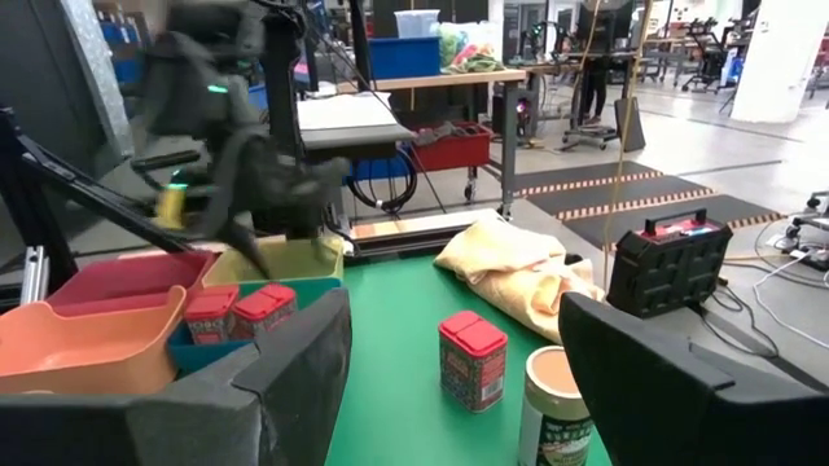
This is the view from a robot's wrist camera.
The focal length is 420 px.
Relative to my fingers, the red packet at (469, 360) is on my right.
In the end effector's own frame, reaching the tan-lid jar at (560, 401) takes a move of 9.4 cm right, 17.1 cm down and 15.2 cm forward.
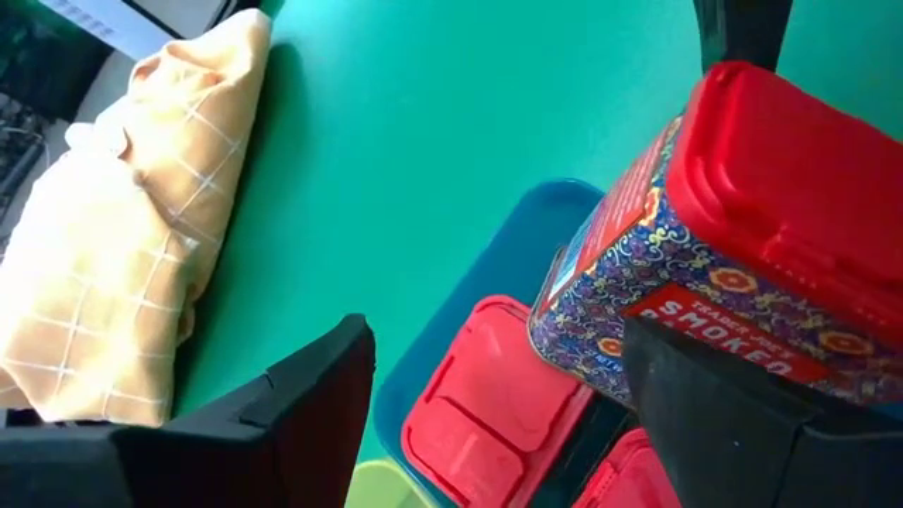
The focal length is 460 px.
Relative to my fingers, the lid at (797, 177) is on my right.
In the end effector's own frame, reaching the patterned label at (732, 280) takes a move of 3.9 cm right, 2.4 cm up and 2.2 cm back.
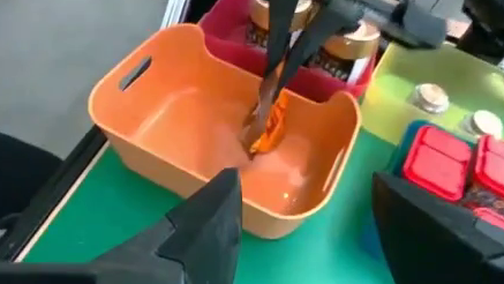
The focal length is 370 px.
Relative to my fingers, the yellow-green tray at (501, 89) is on my right.
In the end effector's own frame, reaching the red bin at (237, 6) takes a move of 5.4 cm left, 2.9 cm up and 34.9 cm forward.
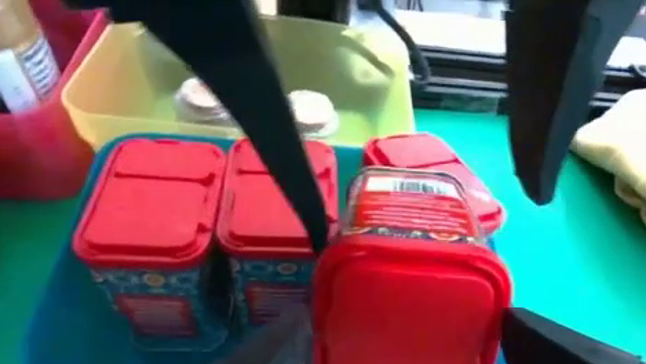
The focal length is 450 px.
Relative to my fingers, the blue bin at (58, 360) is on my left.
In the end effector's own frame, reaching the red-lidded spice tin at (411, 309) takes a move of 0.2 cm left, 0.5 cm up and 0.1 cm back.
